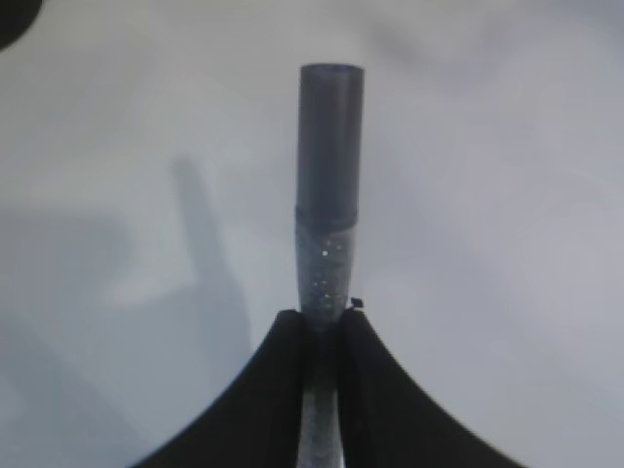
measured depth of the colored glue seen at x=329, y=195	108 millimeters.
deeper object, pixel x=480, y=116 vs pixel x=171, y=319	Pixel x=480, y=116.
pixel x=222, y=436 or pixel x=56, y=90 farther away	Pixel x=56, y=90.
sensor-to-pixel x=558, y=163 distance	252 millimeters.
depth reading for pixel x=453, y=212	235 millimeters.
pixel x=189, y=76 camera depth	240 millimeters.
